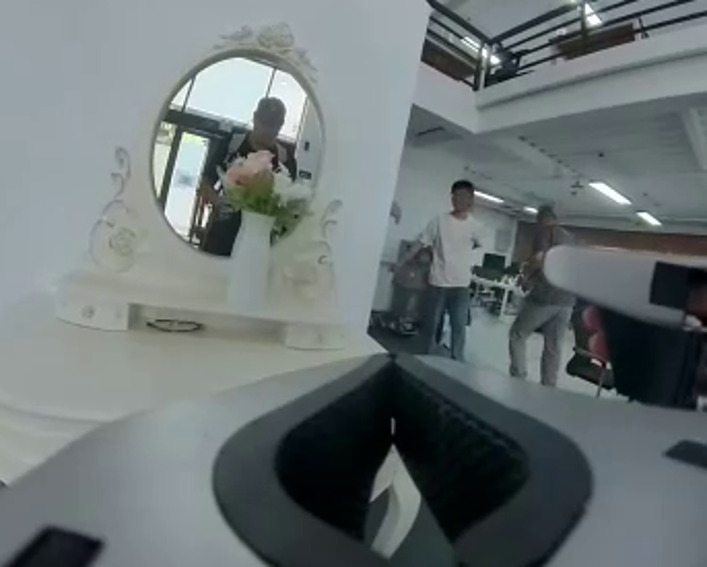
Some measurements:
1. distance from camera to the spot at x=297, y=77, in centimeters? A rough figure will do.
75 cm
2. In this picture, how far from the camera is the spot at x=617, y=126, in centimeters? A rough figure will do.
226 cm
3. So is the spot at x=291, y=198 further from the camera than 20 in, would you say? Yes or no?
yes
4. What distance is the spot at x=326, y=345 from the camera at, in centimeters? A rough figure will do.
85 cm
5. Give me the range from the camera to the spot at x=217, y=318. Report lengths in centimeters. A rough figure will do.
79 cm
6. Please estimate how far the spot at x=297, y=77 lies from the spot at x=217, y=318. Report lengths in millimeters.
690 mm
